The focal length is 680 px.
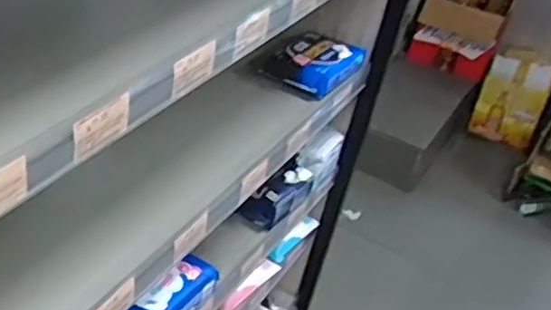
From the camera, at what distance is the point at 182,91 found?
520 mm

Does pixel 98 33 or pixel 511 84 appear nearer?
pixel 98 33

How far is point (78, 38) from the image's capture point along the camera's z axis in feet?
2.163

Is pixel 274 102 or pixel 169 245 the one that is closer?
pixel 169 245

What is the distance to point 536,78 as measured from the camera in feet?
9.222

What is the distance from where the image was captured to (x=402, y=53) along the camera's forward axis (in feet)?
9.481

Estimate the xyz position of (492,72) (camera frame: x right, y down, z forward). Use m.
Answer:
(0.829, -0.315, 2.826)

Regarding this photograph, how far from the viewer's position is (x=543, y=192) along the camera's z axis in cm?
247.0

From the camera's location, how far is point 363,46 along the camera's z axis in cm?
98.3

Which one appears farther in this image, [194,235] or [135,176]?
[135,176]

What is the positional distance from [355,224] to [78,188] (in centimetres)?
147.0

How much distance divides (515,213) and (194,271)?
1963 mm

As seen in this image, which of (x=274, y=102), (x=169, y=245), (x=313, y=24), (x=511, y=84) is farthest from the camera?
(x=511, y=84)

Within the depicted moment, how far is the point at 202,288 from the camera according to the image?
0.766 m

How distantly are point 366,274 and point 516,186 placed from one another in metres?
0.620

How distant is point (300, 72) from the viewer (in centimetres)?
89.8

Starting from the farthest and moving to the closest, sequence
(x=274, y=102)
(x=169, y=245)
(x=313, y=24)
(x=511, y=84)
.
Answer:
(x=511, y=84) → (x=313, y=24) → (x=274, y=102) → (x=169, y=245)

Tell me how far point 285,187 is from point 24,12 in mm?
431

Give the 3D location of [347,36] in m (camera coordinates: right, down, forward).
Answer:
(0.099, -0.167, 0.998)

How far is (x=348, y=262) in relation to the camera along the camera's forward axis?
7.649 ft

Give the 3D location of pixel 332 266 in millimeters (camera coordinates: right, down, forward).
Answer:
(186, 376, 2340)

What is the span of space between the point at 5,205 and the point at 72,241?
617 millimetres

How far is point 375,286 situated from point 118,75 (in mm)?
1815
